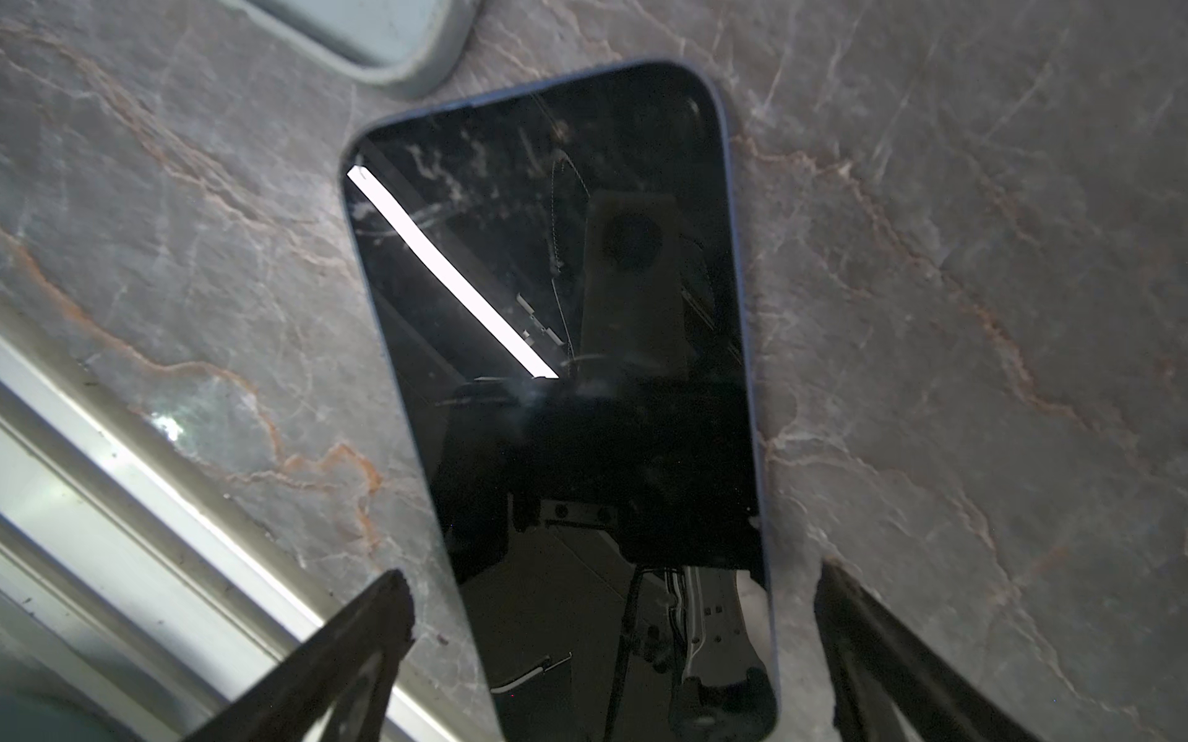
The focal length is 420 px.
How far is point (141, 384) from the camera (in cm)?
9.6
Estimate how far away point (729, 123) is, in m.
0.081
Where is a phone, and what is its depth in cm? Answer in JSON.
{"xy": [542, 222], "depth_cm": 8.1}
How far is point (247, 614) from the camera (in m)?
0.108
